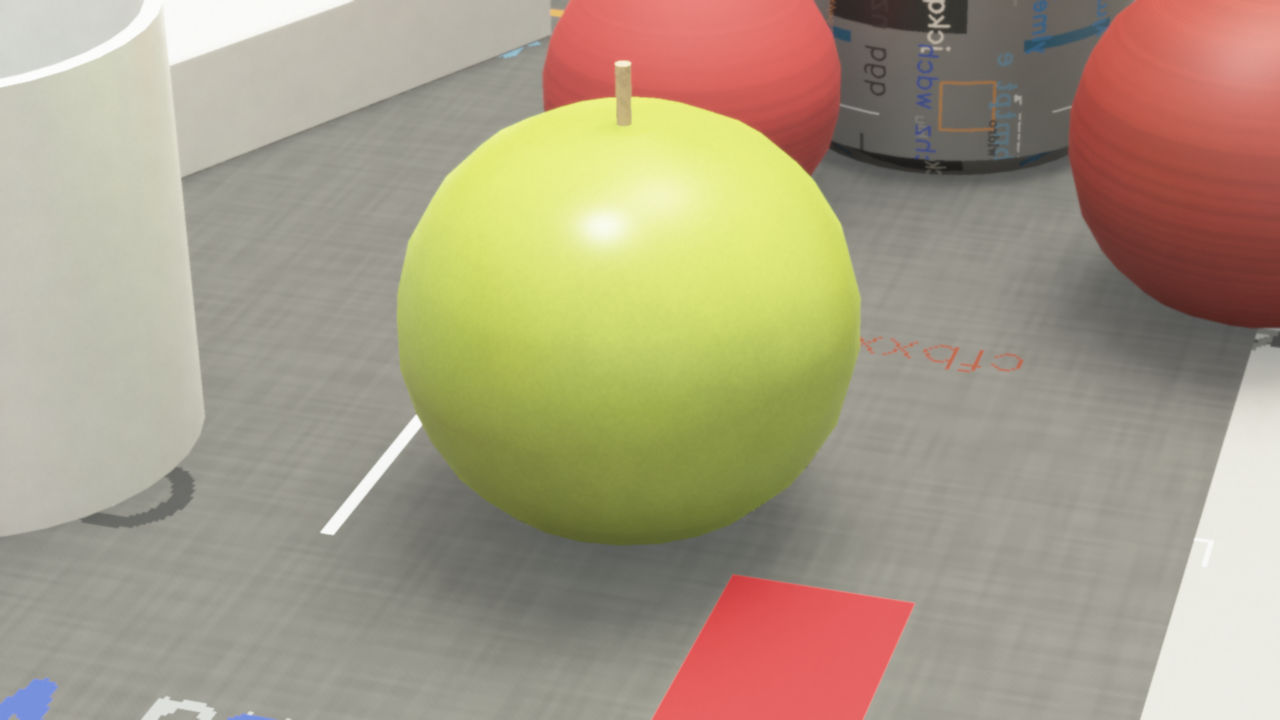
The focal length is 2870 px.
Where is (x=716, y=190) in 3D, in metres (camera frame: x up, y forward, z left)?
(0.026, 0.445, -0.012)

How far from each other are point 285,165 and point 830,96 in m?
0.125

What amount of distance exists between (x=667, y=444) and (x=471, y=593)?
0.047m

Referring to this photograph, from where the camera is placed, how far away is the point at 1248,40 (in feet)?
1.663

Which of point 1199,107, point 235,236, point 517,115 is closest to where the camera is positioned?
point 1199,107

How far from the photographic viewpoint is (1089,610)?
45.8 centimetres

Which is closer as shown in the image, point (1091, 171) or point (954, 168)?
point (1091, 171)

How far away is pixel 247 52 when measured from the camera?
24.20 inches

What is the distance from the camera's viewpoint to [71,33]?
0.515 metres

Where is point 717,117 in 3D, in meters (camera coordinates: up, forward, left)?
(0.039, 0.466, -0.013)

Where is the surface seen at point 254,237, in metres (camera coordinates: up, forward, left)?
(0.025, 0.587, 0.079)

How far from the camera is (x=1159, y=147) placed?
0.511 meters

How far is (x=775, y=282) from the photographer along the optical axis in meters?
0.444

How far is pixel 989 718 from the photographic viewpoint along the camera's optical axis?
1.416ft

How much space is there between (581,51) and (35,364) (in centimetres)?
13.9

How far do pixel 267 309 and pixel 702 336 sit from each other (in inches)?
5.74

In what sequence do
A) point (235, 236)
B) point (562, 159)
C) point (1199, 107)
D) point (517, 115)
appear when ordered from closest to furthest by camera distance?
1. point (562, 159)
2. point (1199, 107)
3. point (235, 236)
4. point (517, 115)

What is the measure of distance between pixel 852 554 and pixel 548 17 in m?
0.242

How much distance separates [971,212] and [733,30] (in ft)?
0.233

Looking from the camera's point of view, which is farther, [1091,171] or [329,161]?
[329,161]

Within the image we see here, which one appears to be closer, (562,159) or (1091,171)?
(562,159)

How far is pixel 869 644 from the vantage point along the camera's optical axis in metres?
0.450

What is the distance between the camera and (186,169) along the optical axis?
61.2cm
